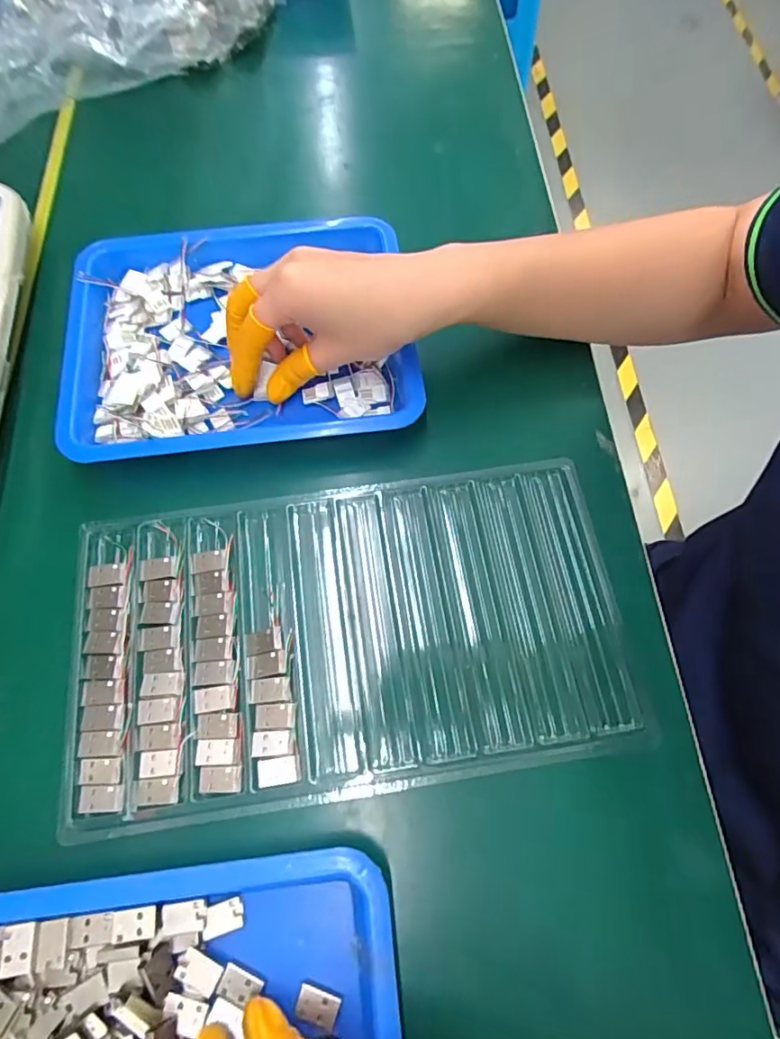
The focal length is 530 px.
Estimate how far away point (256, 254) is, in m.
0.331
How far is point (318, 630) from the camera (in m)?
0.284
